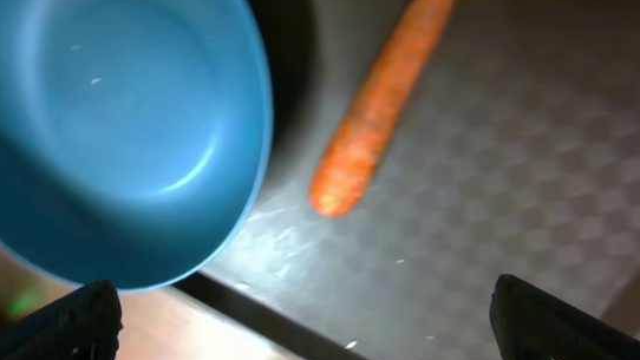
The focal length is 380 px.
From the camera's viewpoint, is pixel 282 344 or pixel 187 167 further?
pixel 282 344

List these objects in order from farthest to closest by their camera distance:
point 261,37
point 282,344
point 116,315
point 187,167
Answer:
1. point 282,344
2. point 187,167
3. point 261,37
4. point 116,315

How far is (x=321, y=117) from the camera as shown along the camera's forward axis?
214 mm

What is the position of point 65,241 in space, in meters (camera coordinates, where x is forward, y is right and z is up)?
(0.227, -0.157, -0.038)

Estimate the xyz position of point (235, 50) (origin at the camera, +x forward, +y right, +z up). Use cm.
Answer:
(19.2, -4.3, 6.7)

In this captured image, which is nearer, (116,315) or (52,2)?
(116,315)

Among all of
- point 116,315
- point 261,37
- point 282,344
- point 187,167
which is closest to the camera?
point 116,315

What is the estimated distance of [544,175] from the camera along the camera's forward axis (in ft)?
0.677

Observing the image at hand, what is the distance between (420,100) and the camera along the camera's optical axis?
8.05 inches

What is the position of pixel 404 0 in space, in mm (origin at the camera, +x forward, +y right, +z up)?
(193, 42, 91)

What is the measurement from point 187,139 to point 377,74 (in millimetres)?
118

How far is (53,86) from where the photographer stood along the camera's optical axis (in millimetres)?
226

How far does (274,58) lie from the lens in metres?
0.208

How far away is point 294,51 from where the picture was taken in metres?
0.206

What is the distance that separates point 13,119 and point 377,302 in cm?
25.3

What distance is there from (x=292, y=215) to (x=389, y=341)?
0.330 feet

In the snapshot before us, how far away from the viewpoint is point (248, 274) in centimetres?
24.6

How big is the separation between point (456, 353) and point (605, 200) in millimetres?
120

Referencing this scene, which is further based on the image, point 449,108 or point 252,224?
point 252,224

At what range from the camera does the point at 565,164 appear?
0.204m

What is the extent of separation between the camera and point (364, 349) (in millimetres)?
249

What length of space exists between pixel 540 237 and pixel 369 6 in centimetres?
15.4

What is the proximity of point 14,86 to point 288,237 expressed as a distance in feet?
0.629
